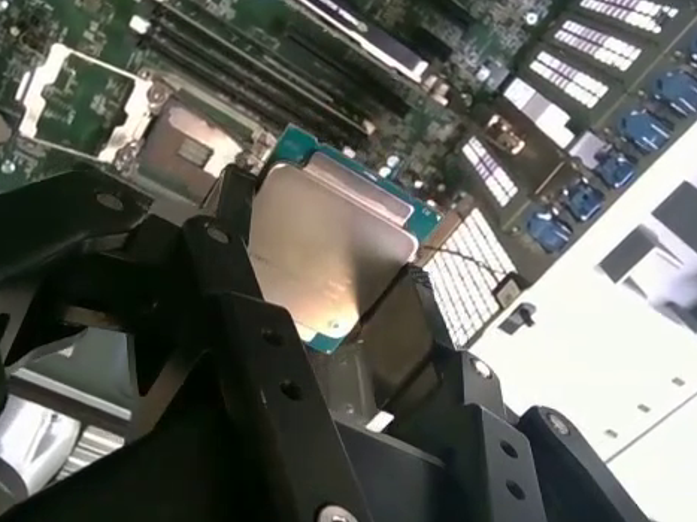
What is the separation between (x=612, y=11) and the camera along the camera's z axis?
1.032 feet

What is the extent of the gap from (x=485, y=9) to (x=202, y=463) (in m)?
0.345

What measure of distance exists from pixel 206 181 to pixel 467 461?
330 mm

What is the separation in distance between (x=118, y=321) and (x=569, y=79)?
28.9cm

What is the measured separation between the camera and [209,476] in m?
0.069

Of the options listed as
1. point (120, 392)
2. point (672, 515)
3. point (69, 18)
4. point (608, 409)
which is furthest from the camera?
point (672, 515)

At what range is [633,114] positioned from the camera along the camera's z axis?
0.272 metres

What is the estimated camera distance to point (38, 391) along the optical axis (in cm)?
28.2

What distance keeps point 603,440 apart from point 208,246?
1.962 feet

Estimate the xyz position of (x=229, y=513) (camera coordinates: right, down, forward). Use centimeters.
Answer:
(-1.4, 2.9, 6.6)

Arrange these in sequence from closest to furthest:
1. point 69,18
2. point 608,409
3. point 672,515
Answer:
point 69,18
point 608,409
point 672,515

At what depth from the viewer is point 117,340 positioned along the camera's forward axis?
34.1 cm

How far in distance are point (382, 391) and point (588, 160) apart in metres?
0.204

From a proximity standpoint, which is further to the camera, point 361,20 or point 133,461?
point 361,20

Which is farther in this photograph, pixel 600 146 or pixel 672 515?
pixel 672 515

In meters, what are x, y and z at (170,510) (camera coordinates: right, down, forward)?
(-0.020, 0.027, 0.063)

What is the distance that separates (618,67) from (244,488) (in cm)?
28.7

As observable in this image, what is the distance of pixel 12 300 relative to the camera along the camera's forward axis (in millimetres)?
79

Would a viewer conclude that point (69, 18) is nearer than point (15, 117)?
Yes

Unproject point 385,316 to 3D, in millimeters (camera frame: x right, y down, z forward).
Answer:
(9, 14, 149)

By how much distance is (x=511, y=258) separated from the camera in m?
0.314

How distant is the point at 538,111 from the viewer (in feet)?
1.091

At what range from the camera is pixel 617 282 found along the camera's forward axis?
17.38 inches
